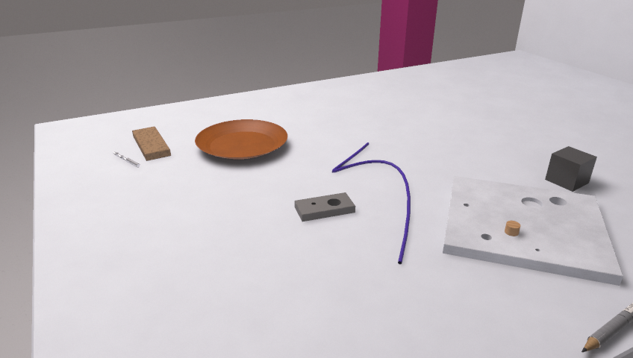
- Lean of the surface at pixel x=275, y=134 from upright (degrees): 60 degrees
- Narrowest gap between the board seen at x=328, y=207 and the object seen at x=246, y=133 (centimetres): 11.8cm
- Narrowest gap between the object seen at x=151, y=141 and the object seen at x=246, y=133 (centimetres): 3.5cm
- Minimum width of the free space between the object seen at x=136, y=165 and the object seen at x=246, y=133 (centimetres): 7.9cm
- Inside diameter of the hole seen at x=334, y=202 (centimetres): 1.6cm
